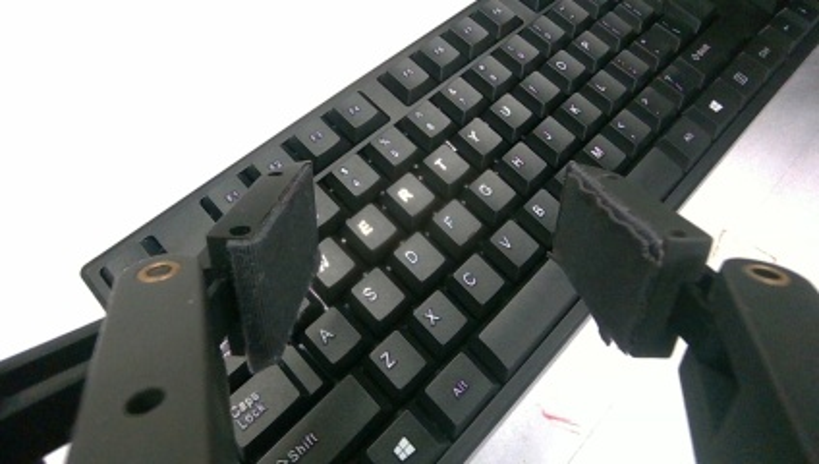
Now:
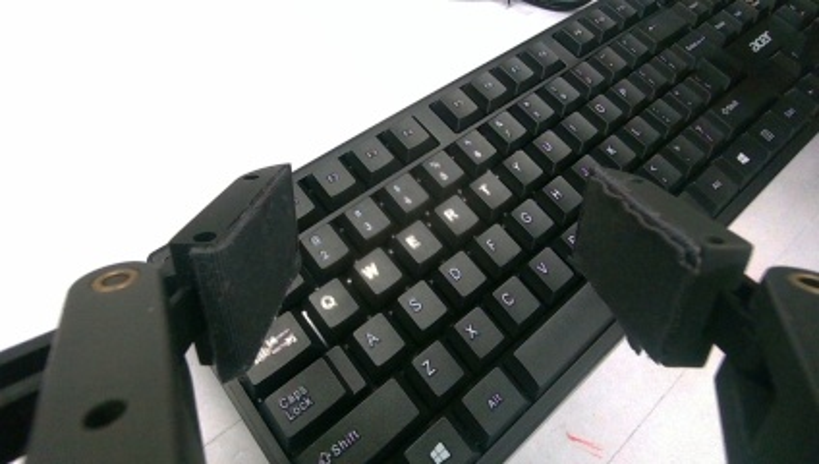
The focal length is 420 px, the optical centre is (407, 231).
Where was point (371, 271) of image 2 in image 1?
[322, 263]
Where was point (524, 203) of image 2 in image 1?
[483, 175]
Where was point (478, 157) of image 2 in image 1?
[431, 130]
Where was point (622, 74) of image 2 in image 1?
[585, 26]
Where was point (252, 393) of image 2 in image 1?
hidden
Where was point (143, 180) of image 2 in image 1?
[79, 187]
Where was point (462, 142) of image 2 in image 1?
[413, 114]
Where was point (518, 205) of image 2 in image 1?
[477, 178]
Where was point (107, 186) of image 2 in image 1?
[39, 197]
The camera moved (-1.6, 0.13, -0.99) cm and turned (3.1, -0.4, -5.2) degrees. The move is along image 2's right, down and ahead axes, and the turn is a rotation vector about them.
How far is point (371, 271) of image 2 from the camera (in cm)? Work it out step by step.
In image 1: (322, 263)
Lens distortion: small
Without the rotation = (322, 263) rotated by (-3.1, 0.4, 5.2) degrees = (321, 278)
Parallax in x = 321 − 371 = -50 px
Pixels from centre = 321 − 407 = -86 px
Depth = (focal length × move right − pixels from centre × move ahead) ÷ parallax = (420 × (-1.6) − (-86) × (-0.99)) ÷ (-50) = (-672 − 85.14) ÷ (-50) = -757.14 ÷ (-50) = 15.1 cm
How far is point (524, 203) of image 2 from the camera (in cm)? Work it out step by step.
In image 1: (483, 175)
Lens distortion: small
Without the rotation = (483, 175) rotated by (-3.1, 0.4, 5.2) degrees = (489, 205)
Parallax in x = 489 − 524 = -35 px
Pixels from centre = 489 − 407 = 82 px
Depth = (focal length × move right − pixels from centre × move ahead) ÷ parallax = (420 × (-1.6) − 82 × (-0.99)) ÷ (-35) = (-672 − (-81.18)) ÷ (-35) = -590.82 ÷ (-35) = 16.9 cm
